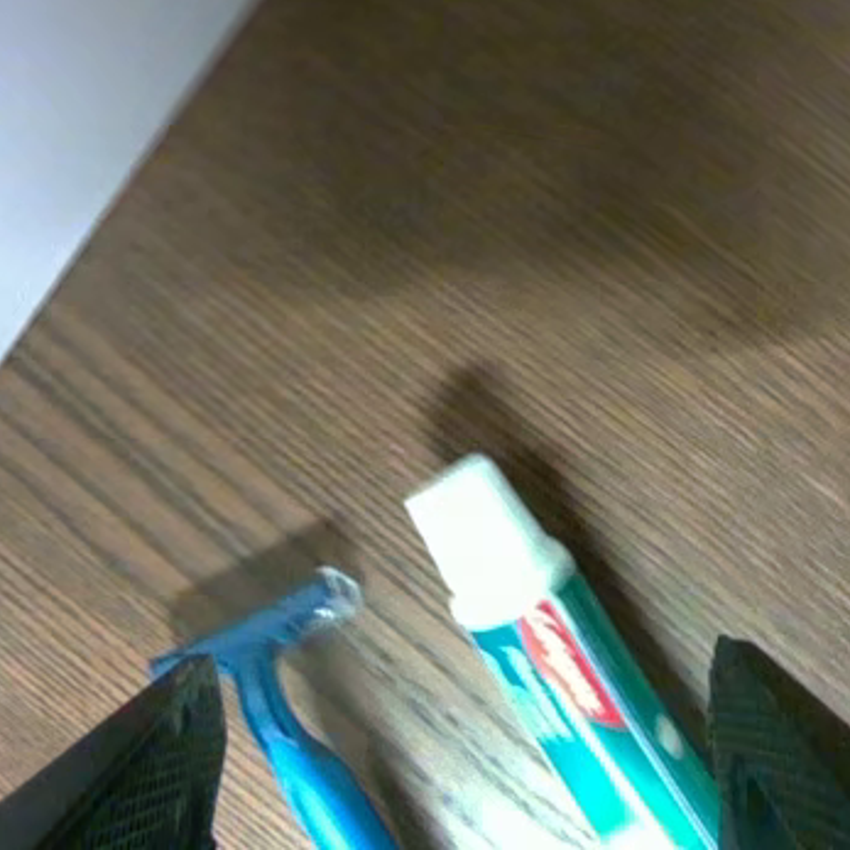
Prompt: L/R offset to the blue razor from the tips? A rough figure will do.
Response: That's 2 cm left.

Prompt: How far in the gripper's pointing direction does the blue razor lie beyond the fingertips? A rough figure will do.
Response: Approx. 3 cm.

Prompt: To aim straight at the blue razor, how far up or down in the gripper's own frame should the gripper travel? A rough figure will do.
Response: 6 cm down in the wrist view.

